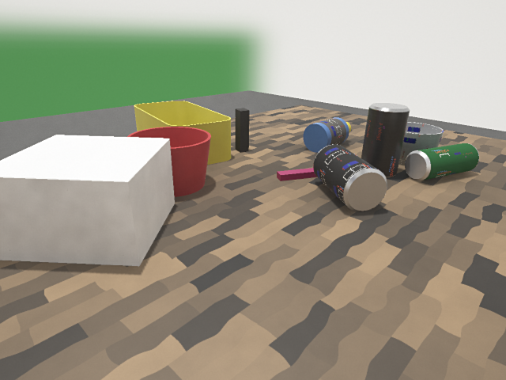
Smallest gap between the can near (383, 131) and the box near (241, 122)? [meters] Around 0.231 m.
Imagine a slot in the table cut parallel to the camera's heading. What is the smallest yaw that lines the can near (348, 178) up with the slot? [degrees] Around 13°.
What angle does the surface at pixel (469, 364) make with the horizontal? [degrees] Around 0°.
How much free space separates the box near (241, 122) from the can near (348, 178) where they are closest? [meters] Around 0.197 m.
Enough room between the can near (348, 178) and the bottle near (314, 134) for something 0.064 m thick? Yep.
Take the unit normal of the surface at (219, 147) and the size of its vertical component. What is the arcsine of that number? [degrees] Around 0°.
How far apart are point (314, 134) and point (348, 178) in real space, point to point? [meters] Around 0.280 m.
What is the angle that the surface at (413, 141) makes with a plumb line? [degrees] Around 6°.
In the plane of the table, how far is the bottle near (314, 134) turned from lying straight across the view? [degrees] Around 48°.
